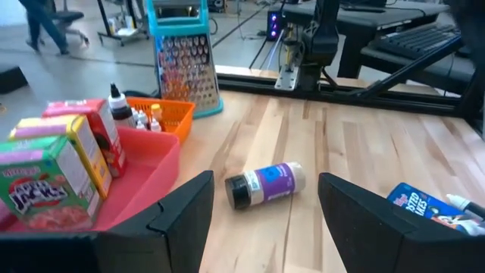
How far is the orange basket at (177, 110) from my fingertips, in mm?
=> 425 millimeters from the fingertips.
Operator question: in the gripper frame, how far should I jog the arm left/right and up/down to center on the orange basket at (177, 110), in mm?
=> It's 148 millimeters to the left and 61 millimeters down in the gripper's frame.
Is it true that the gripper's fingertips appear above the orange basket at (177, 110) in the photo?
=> No.
